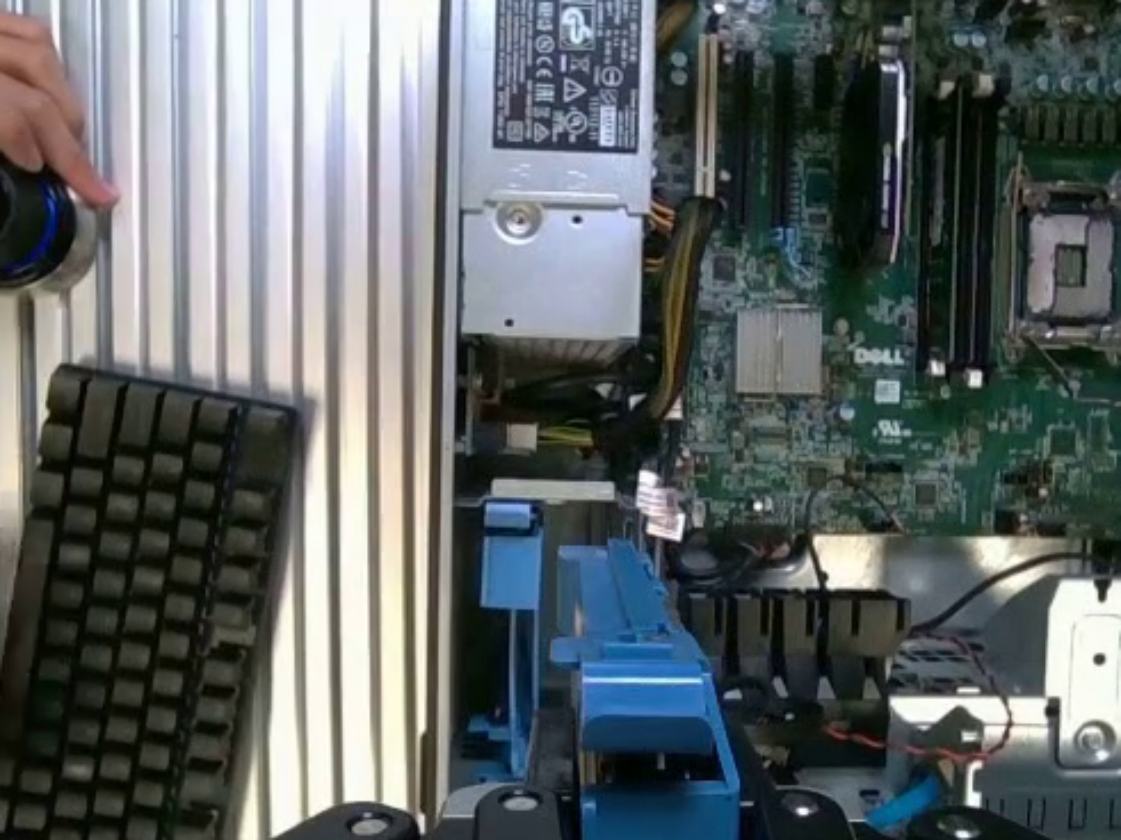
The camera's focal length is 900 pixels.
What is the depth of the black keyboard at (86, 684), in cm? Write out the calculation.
True span ≈ 11.8 cm
Endpoints: (3, 670), (239, 711)
Span in pixels = √((239 - 3)² + (711 - 670)²) = 240 px
Depth = focal length × true span / span in pixels = 900 × 11.8 / 240 = 44.2 cm
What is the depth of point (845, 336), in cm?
46.7
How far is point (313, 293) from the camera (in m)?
0.478
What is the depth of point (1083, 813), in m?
0.398
